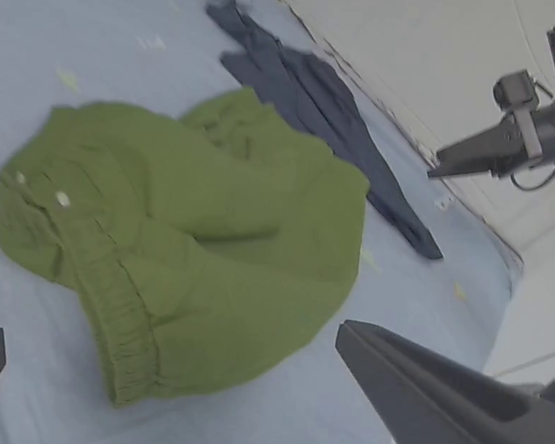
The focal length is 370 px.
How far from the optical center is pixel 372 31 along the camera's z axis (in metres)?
1.005

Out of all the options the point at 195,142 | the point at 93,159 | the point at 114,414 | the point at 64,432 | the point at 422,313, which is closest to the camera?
the point at 64,432

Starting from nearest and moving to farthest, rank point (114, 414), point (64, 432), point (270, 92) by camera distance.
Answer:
point (64, 432) < point (114, 414) < point (270, 92)

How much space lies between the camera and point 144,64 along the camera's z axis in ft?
1.548

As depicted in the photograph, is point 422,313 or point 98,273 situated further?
point 422,313

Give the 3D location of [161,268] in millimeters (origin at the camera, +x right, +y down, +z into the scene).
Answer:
(-71, 31, 225)

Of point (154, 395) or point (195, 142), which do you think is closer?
point (154, 395)

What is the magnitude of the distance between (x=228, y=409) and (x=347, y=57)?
105.4cm

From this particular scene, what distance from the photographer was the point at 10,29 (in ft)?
1.126

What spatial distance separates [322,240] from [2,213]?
1.136 feet

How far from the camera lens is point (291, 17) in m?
1.070

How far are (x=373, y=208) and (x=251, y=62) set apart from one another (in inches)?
13.79

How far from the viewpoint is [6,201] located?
0.204m

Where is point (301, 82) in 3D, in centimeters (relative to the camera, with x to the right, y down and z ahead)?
(5.8, -28.1, 73.5)

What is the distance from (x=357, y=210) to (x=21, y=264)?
43.5 centimetres

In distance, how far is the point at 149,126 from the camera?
31.5cm

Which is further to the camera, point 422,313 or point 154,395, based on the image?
point 422,313

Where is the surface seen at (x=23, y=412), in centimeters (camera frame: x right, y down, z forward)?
(-14.4, 12.5, 18.0)

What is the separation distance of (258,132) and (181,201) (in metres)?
0.264

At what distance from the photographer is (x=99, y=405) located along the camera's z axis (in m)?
0.214

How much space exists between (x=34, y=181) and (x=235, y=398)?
0.225 metres

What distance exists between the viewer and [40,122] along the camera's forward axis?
11.91 inches

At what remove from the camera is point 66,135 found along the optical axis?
27.0 cm
